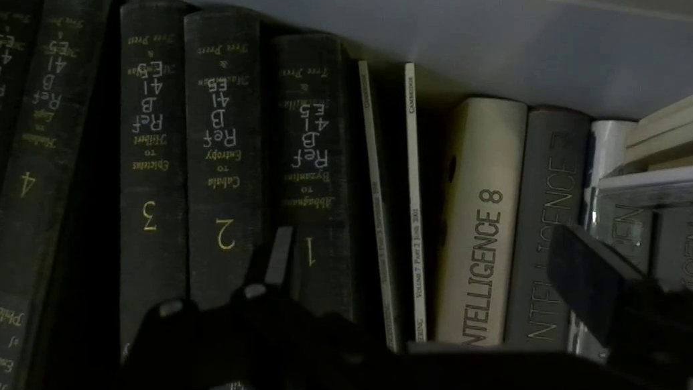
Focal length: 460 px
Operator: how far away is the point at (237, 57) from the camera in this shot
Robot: 256mm, roughly.
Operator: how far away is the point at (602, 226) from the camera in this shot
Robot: 293mm, roughly.
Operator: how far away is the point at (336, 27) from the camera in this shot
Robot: 258mm, roughly.
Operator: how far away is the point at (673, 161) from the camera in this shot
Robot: 245mm, roughly.
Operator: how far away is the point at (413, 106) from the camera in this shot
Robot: 282mm, roughly.
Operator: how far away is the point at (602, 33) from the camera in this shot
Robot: 200mm, roughly.
